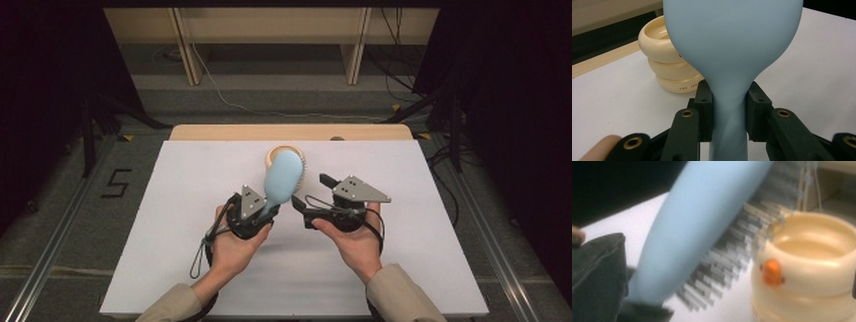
Let me know the depth of the cup at [808, 289]. (Unit: inches) Digits only. 9.0
Estimate how far from the lens the bristles at [732, 254] is. (Unit: inches) Digits only. 5.1
Are the camera and point [572, 276] separated by more than 1 in? Reply YES or NO. YES
Taking depth into account, what's the distance between the bristles at [732, 254] and the cup at [808, 289]? (Unit: inches) Digits only. 4.8
From the camera's point of view, is point [726, 309] or point [819, 278] farther away? point [726, 309]
What's the camera's distance to point [599, 286]? (Unit: inches) Digits only. 2.9
Need depth of point [759, 224] from the camera. (Unit: inches) Digits only. 5.0
how far apart point [572, 276] and point [599, 286]
(Unit: inches) Digits only. 0.3
